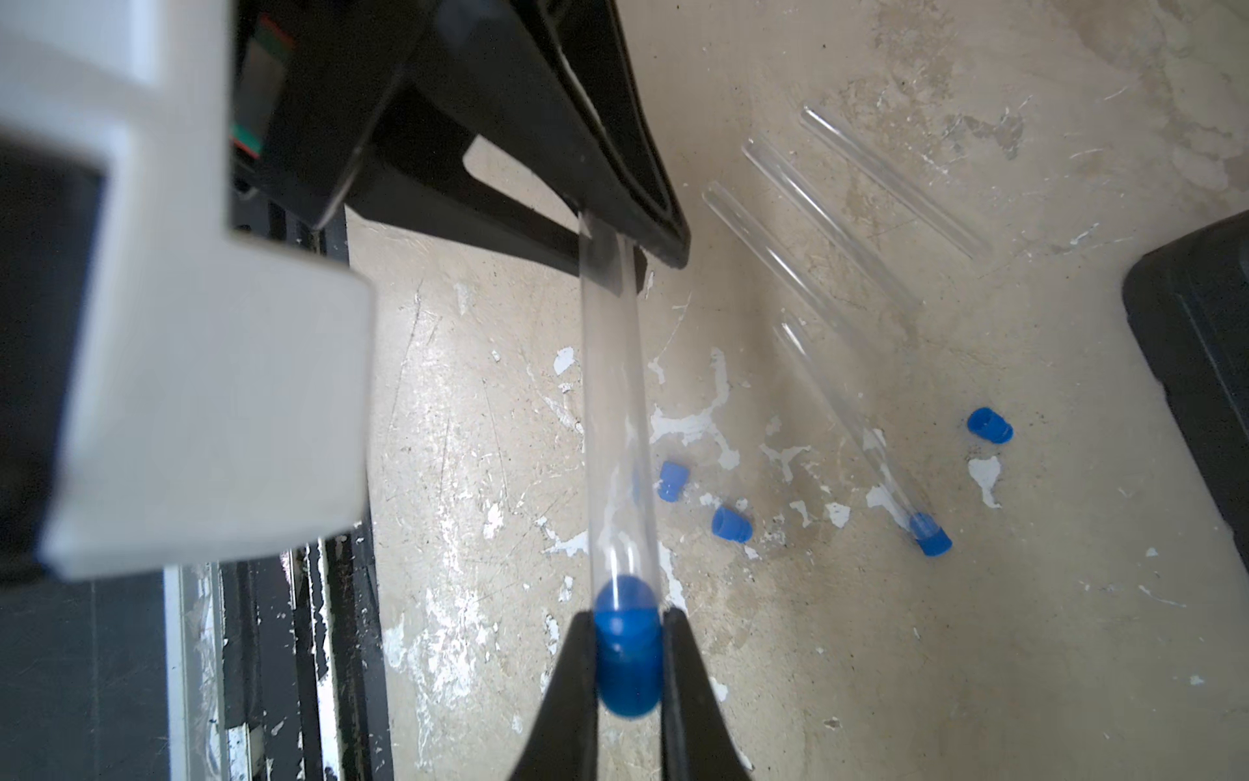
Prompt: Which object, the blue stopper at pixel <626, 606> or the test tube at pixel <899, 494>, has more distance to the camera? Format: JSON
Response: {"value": "test tube"}

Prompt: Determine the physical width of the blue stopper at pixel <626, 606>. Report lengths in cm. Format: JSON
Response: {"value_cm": 1.3}

